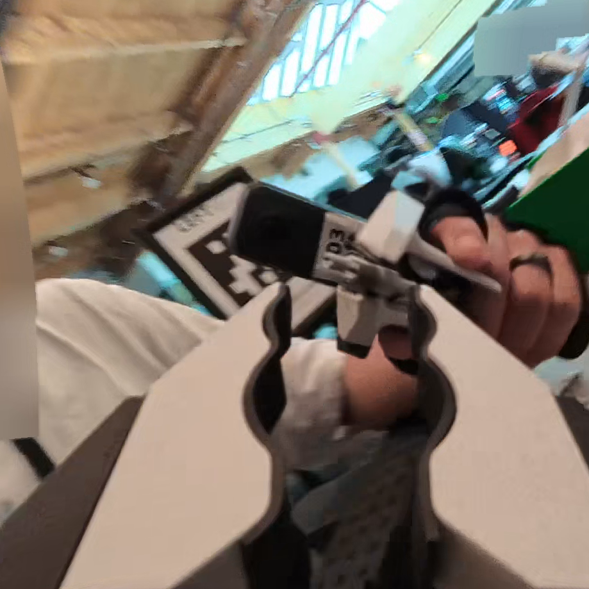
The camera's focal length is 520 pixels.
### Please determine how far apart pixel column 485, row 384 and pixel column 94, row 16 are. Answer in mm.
4994 millimetres.

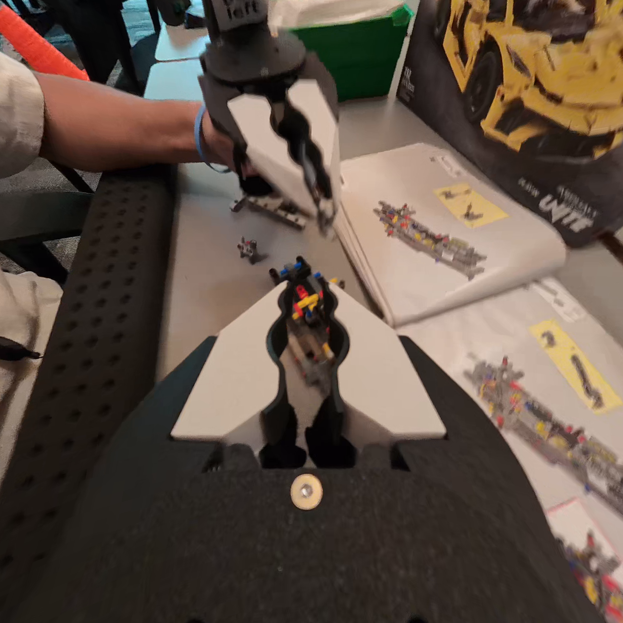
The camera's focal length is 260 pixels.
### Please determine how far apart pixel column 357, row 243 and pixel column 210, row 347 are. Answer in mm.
251 millimetres.

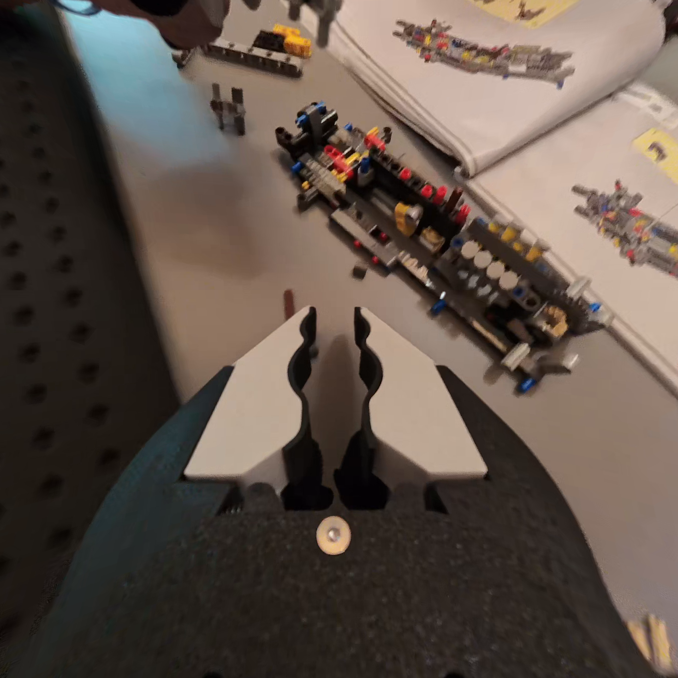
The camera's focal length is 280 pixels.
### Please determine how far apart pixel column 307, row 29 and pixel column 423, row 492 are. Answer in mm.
363 millimetres.

